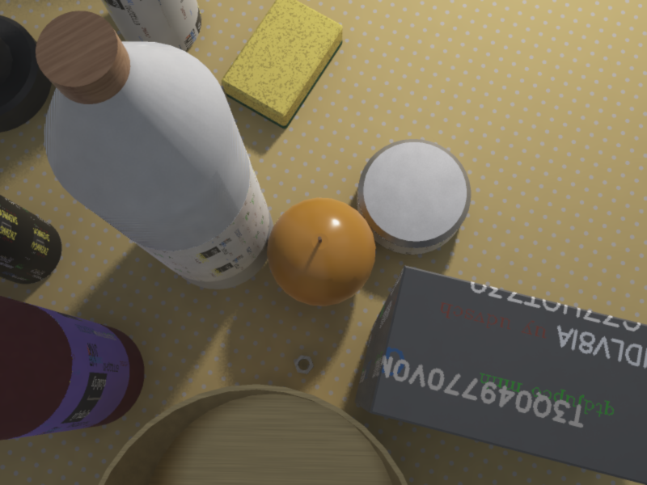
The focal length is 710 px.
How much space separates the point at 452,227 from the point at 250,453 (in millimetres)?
224

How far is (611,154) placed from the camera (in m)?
0.568

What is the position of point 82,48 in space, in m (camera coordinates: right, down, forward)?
(-0.088, -0.070, 0.257)

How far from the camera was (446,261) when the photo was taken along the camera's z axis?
0.553m

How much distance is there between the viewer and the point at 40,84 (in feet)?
1.864

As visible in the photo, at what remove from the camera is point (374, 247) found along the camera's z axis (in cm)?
50.9

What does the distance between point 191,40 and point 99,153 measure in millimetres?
316

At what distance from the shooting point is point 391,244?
20.95 inches

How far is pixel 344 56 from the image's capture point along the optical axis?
591 mm

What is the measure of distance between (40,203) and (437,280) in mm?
401

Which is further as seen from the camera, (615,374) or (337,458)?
(337,458)

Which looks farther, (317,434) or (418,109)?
(418,109)

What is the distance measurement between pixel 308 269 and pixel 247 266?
0.053m

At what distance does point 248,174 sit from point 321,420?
8.46 inches

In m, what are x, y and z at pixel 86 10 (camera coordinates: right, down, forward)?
(-0.202, -0.198, 0.604)

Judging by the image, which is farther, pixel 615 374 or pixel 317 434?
pixel 317 434

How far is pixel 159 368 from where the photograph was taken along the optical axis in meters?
0.541

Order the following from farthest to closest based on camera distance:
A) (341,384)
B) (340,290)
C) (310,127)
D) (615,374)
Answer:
(310,127) → (341,384) → (340,290) → (615,374)

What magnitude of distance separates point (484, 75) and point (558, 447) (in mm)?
387

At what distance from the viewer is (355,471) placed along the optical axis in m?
0.518

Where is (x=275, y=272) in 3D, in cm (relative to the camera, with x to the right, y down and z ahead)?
(-3.4, 2.2, 50.3)

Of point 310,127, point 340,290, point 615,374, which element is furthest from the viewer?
point 310,127

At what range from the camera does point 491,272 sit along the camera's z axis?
1.807 ft
